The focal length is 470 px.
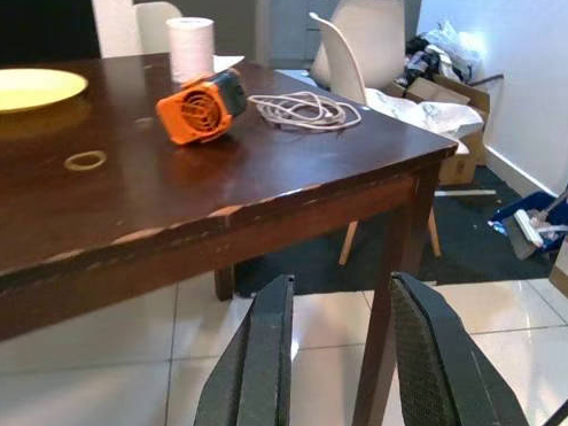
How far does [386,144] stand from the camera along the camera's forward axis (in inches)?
23.53

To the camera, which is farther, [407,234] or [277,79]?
[277,79]

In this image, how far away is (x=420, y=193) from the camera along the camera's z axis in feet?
1.99

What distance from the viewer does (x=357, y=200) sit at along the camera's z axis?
20.98 inches

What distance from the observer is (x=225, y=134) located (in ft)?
2.04

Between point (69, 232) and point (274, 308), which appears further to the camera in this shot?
point (69, 232)

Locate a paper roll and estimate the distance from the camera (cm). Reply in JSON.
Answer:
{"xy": [191, 46], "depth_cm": 81.4}

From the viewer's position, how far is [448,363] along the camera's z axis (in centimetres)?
7.4

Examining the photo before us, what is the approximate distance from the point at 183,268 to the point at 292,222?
0.12 metres

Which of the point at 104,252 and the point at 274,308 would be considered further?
the point at 104,252

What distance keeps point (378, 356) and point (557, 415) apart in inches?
17.55

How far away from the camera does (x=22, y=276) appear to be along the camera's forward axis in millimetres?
363

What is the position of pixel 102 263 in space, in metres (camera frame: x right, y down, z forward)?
(-0.154, 0.043, 0.395)

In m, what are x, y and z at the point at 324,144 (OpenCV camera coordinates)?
(0.051, -0.089, 0.596)

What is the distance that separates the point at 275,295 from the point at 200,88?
1.560ft

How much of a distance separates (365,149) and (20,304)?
16.05 inches

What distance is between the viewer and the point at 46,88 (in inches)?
30.98

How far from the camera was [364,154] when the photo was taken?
1.869 feet
